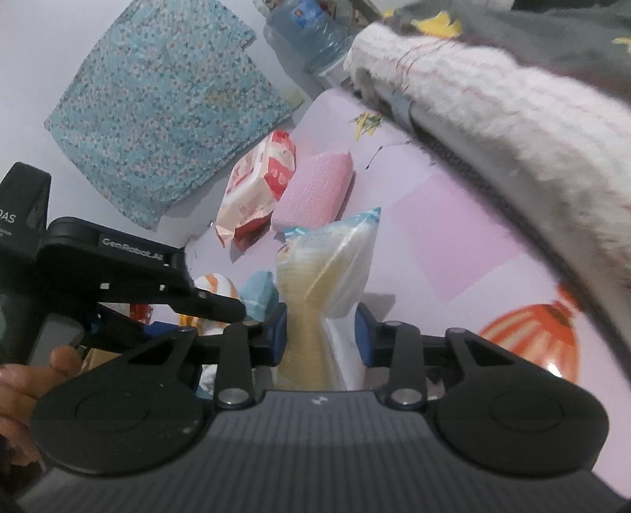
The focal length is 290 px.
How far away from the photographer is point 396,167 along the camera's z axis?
0.708 feet

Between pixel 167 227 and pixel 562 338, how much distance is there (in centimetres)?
194.2

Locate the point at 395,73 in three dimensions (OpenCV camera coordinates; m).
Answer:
(0.060, -0.133, 0.201)

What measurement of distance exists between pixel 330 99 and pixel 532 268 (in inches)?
15.64

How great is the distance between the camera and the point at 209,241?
0.493 meters

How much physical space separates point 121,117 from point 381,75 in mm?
1651

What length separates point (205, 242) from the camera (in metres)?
0.508

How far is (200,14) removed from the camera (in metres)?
1.058

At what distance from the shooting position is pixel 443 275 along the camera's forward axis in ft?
0.472

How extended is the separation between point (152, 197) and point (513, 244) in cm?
181.6

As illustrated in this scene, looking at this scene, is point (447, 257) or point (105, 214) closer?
point (447, 257)

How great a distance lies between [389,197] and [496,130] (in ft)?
0.346

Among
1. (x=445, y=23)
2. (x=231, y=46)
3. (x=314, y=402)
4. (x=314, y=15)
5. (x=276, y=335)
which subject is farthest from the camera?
(x=231, y=46)

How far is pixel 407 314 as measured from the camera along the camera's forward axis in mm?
150

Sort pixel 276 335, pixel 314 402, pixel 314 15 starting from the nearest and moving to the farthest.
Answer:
pixel 314 402 → pixel 276 335 → pixel 314 15

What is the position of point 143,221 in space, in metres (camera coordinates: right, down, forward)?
(-1.105, -0.134, 1.623)

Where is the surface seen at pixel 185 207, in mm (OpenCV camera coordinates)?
(-812, -213, 1658)

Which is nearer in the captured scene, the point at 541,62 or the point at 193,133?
the point at 541,62

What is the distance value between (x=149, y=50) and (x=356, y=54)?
147.6 centimetres

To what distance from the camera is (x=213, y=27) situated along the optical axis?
3.664 ft

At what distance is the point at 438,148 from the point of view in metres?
0.185

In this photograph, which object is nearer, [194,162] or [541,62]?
[541,62]

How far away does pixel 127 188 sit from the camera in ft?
4.871
